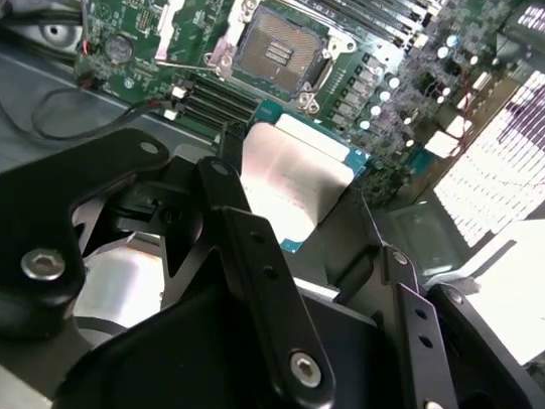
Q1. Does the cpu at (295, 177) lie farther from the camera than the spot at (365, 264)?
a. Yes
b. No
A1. a.

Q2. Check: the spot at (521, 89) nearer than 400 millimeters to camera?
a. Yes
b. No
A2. a.

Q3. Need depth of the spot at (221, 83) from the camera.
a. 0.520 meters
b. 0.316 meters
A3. b.

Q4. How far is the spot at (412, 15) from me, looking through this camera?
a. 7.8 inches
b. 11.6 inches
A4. b.

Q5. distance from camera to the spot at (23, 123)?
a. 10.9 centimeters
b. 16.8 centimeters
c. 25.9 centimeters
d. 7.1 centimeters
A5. c.

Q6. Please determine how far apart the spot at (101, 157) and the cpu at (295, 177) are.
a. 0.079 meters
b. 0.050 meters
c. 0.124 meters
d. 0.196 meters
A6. a.

